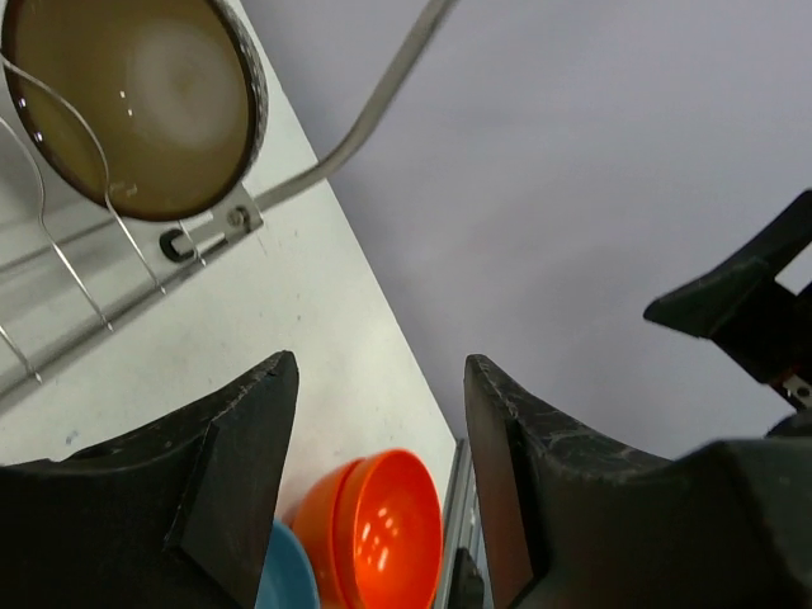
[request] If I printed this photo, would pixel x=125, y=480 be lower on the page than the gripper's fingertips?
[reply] Yep
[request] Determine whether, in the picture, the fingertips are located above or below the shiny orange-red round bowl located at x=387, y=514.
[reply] Above
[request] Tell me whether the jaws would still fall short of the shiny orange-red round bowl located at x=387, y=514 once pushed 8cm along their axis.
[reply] Nope
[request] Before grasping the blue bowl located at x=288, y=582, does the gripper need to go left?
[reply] Yep
